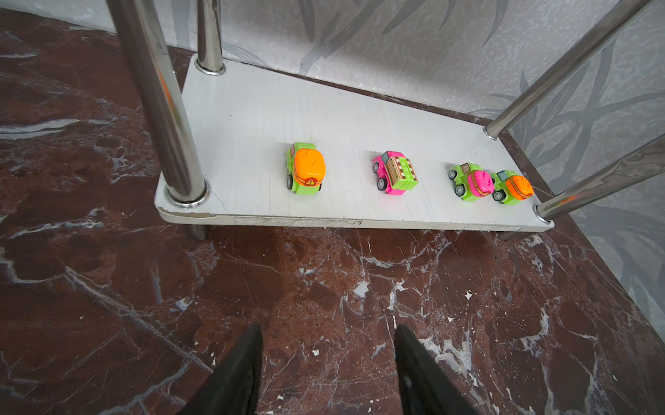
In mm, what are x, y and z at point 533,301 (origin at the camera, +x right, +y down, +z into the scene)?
(300, 132, 347)

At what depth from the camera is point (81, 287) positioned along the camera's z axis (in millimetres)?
184

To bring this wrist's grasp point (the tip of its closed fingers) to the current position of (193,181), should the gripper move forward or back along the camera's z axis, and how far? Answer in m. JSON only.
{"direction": "forward", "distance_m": 0.071}

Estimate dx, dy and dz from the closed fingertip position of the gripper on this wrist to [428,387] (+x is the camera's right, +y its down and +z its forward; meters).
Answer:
(0.027, -0.005, -0.031)

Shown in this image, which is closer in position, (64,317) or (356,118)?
(64,317)

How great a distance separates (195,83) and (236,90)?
39 millimetres

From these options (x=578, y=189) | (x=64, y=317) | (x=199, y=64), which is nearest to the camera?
(x=64, y=317)

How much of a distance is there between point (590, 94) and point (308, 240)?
729mm

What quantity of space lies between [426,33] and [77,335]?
2.032 ft

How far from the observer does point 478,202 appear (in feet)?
1.01

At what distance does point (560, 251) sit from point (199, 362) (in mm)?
591

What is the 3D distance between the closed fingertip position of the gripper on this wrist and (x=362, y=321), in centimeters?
16.8

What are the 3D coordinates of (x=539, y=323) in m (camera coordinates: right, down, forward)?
(0.293, 0.154, 0.329)

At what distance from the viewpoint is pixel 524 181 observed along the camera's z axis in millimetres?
304

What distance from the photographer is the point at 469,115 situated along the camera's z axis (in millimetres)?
594

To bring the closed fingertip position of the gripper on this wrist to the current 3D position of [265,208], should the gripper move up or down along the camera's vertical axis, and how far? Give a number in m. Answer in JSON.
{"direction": "up", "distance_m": 0.050}

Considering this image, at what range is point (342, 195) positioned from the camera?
234 mm

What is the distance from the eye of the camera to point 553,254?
1.399 feet

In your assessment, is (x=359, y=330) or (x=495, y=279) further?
(x=495, y=279)

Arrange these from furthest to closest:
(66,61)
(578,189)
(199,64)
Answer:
(578,189), (66,61), (199,64)

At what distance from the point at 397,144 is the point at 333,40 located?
255 millimetres

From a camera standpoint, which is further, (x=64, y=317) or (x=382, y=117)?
(x=382, y=117)

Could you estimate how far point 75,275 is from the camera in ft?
0.61

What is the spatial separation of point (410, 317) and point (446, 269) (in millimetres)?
93

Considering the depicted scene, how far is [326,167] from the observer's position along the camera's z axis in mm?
247

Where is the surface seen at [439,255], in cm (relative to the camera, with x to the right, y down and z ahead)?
(15.2, 6.4, 32.9)

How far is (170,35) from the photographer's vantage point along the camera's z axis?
37.5cm
